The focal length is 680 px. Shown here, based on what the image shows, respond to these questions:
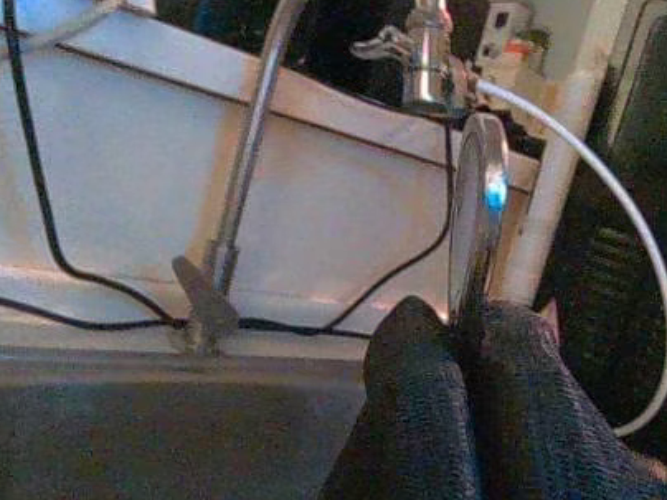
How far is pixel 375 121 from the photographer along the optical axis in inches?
23.52

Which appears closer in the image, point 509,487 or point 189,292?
point 509,487

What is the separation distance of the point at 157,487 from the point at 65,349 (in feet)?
0.403

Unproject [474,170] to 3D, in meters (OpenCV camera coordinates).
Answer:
(0.018, -0.010, 0.083)

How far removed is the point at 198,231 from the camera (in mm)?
561

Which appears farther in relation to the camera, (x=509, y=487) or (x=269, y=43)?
(x=269, y=43)

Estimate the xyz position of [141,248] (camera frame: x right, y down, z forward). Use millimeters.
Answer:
(-151, -1, 543)

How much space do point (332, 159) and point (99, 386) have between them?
281 mm

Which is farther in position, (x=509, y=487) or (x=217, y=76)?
(x=217, y=76)

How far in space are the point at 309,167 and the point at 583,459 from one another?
1.824ft

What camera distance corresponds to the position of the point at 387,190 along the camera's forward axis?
66.1cm

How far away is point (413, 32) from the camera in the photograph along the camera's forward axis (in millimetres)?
366

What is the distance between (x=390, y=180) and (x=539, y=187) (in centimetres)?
15.1

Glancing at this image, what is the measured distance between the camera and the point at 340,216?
0.641m

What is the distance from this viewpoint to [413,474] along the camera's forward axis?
0.196ft

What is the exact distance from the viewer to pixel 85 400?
45.6 cm

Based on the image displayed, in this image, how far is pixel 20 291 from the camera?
1.633 feet

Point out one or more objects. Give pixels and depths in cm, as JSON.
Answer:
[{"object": "spoon", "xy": [479, 218], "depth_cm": 7.7}]
